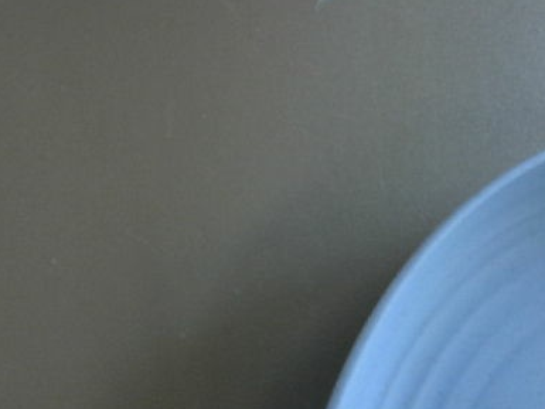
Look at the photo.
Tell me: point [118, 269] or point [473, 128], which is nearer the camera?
Point [118, 269] is nearer the lens.
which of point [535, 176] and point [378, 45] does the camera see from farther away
I think point [378, 45].
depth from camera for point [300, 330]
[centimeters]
Point [300, 330] sits about 17.0 centimeters away.
